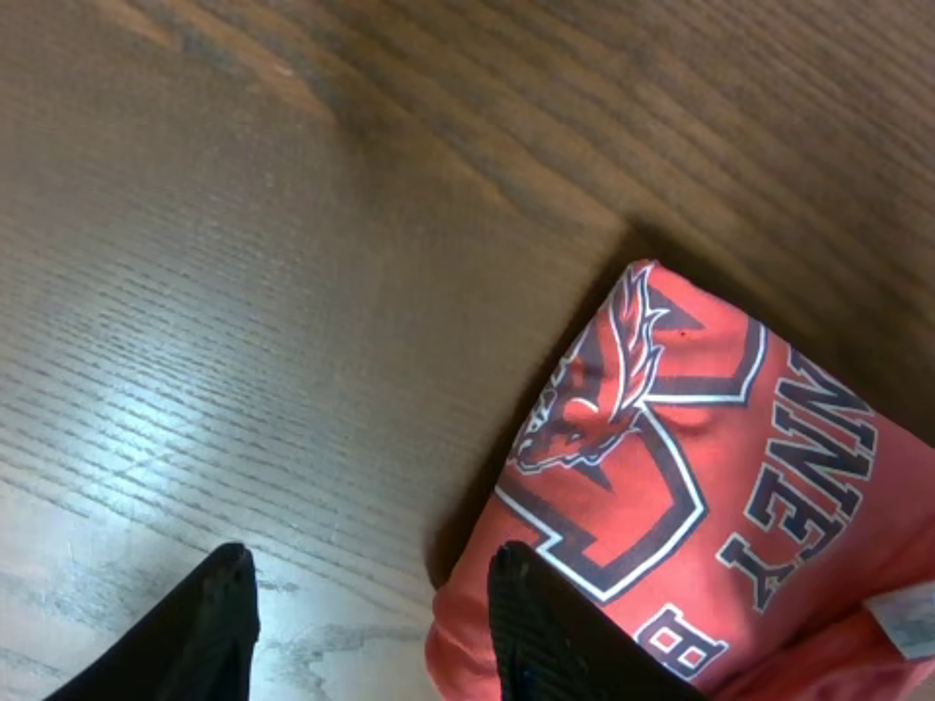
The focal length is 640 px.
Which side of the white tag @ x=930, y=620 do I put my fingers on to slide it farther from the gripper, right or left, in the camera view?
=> left
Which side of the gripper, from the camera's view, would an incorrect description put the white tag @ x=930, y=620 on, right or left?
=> left
